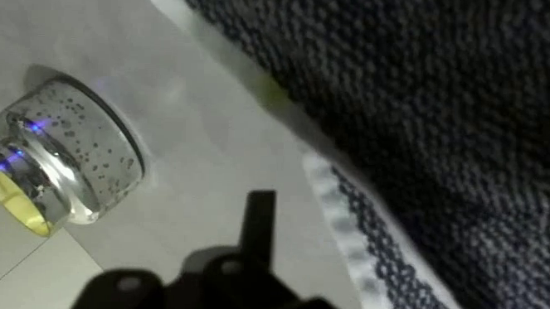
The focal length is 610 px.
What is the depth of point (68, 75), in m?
0.347
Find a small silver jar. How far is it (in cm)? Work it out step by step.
Position in the image: (57, 164)
Edge pixels: (11, 105), (103, 213)
Size in the image = √((103 − 11)² + (213 − 105)²) = 142 px
Actual size ≈ 7.8 cm
Depth = focal length × actual size ÷ size in the image = 610 × 7.8 ÷ 142 = 33.5 cm
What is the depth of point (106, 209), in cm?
34.9
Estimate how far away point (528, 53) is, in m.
0.147
